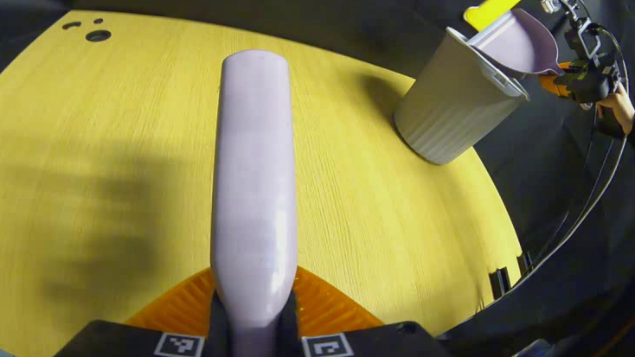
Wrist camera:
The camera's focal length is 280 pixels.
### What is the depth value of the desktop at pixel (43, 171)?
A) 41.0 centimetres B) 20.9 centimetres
B

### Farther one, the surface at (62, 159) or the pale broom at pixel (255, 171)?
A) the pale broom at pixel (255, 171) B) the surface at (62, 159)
B

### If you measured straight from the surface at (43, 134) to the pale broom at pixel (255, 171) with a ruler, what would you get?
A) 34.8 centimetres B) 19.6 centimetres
A

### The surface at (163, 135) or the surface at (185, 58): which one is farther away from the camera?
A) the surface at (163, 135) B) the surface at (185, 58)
B

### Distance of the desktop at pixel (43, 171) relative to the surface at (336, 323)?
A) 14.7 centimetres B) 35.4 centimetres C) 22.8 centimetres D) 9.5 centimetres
B

